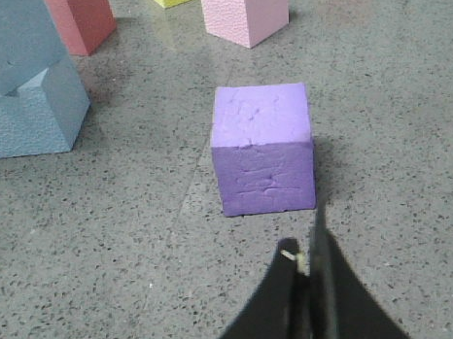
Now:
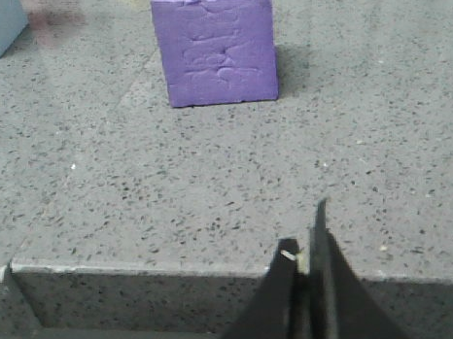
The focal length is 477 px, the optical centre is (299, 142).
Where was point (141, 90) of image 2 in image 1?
[197, 194]
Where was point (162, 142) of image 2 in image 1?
[220, 258]
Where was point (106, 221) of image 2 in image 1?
out of view
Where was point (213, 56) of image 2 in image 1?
[261, 181]
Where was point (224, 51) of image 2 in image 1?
[270, 178]
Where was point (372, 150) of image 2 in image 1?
[398, 273]
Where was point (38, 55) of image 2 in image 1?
[104, 147]
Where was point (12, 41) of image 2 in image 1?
[79, 129]
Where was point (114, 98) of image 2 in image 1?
[175, 204]
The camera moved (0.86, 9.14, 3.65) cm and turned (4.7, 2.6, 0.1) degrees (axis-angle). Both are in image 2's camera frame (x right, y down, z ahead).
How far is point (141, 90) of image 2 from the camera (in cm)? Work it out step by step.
Match in image 1: (197, 194)
Lens distortion: small
With the camera's turn undone = (197, 194) rotated by (-4.7, -2.6, -0.1) degrees = (173, 235)
Shift in y = 235 - 90 = 145 px
Pixels from centre = 235 - 142 = 93 px
Depth = (focal length * move down - pixels from centre * move ahead) / shift = (477 * 9.14 - 93 * 3.65) / 145 = (4359.78 - 339.45) / 145 = 4020.33 / 145 = 27.7 cm
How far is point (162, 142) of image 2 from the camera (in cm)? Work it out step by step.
Match in image 1: (220, 258)
Lens distortion: small
With the camera's turn undone = (220, 258) rotated by (-4.7, -2.6, -0.1) degrees = (196, 302)
Shift in y = 302 - 142 = 160 px
Pixels from centre = 302 - 142 = 160 px
Depth = (focal length * move down - pixels from centre * move ahead) / shift = (477 * 9.14 - 160 * 3.65) / 160 = (4359.78 - 584) / 160 = 3775.78 / 160 = 23.6 cm
